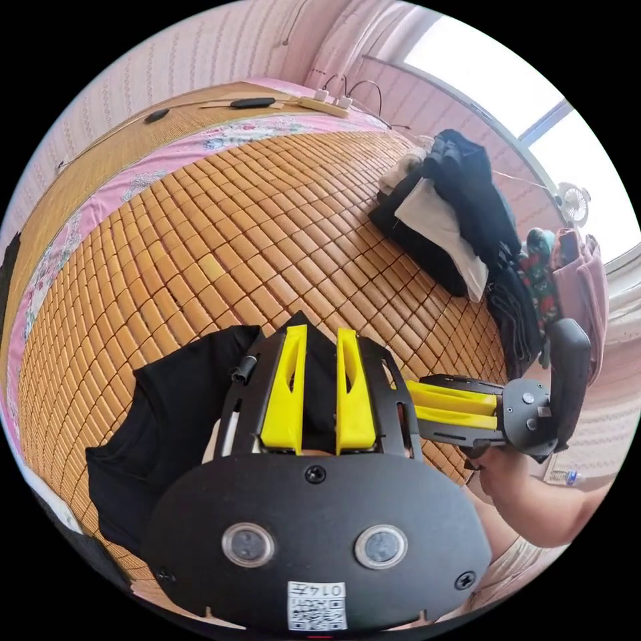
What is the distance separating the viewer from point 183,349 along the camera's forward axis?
0.531ft

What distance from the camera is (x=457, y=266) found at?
0.235 metres

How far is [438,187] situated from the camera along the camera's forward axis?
0.567 ft

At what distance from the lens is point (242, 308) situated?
195 millimetres

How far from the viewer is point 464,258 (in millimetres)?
228

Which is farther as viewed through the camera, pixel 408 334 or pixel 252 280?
pixel 408 334

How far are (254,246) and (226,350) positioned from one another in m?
0.131

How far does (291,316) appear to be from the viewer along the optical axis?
0.210m

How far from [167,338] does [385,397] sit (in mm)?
218

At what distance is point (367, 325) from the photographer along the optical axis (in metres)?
0.235

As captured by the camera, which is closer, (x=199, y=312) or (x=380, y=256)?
(x=199, y=312)

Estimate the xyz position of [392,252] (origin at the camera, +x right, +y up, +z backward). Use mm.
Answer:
(110, 120, -276)

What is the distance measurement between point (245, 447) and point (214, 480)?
0.017 m

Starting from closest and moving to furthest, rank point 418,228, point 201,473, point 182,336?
point 201,473 < point 182,336 < point 418,228

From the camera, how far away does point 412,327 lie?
0.838ft

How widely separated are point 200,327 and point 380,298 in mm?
226

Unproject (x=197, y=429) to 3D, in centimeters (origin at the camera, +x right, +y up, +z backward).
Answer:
(-13.1, -10.7, -15.2)

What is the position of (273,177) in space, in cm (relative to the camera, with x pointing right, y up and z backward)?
(-8.4, 24.7, -24.7)

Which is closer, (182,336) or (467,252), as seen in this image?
(182,336)

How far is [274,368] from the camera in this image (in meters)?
0.085

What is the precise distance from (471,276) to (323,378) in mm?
285

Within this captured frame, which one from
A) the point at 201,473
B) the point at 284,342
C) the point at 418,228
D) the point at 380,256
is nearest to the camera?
the point at 201,473

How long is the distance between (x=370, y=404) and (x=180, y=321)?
0.207 metres
